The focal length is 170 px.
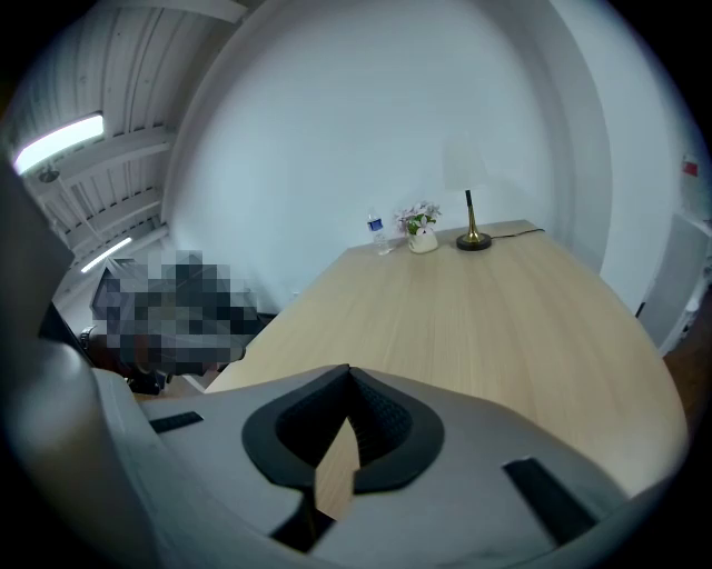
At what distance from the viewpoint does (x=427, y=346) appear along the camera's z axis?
27.8 cm

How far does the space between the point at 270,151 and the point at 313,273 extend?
3.003 ft

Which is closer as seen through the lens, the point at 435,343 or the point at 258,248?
the point at 435,343

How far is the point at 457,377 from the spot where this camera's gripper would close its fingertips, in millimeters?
213

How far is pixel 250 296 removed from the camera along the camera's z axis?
1.95m

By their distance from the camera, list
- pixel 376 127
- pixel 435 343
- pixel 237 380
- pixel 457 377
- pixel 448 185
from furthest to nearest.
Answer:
1. pixel 376 127
2. pixel 448 185
3. pixel 237 380
4. pixel 435 343
5. pixel 457 377

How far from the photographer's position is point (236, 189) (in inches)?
44.80

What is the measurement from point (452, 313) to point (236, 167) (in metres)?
1.64

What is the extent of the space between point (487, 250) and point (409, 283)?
307 millimetres

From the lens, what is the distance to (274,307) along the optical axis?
71.01 inches

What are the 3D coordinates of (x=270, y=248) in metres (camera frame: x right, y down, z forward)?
(-0.687, -0.289, 1.326)

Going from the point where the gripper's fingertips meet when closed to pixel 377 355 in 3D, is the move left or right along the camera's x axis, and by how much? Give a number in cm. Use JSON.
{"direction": "right", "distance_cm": 5.5}

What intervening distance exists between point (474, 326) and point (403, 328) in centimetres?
14.1

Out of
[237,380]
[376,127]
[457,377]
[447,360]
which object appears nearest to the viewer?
[457,377]

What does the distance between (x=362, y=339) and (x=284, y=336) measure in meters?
0.25

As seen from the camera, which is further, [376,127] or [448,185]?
[376,127]

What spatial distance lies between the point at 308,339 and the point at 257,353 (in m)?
0.17

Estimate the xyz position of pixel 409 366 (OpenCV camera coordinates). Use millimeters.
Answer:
(98, 142, 258)

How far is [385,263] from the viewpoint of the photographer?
65.8cm

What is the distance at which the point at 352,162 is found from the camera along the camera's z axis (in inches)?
29.92

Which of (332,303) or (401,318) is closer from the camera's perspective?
(401,318)

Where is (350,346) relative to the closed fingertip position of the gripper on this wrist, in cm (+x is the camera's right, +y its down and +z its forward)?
(0.4, 8.4, 24.0)

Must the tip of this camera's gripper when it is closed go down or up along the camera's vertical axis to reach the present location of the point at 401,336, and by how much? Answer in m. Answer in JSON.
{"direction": "down", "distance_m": 0.055}

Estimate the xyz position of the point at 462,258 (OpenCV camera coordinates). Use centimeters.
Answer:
(35.8, -7.9, 48.7)

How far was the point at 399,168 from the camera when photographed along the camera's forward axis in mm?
695

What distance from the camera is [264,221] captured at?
1.20m

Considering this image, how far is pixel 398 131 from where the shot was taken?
0.60 meters
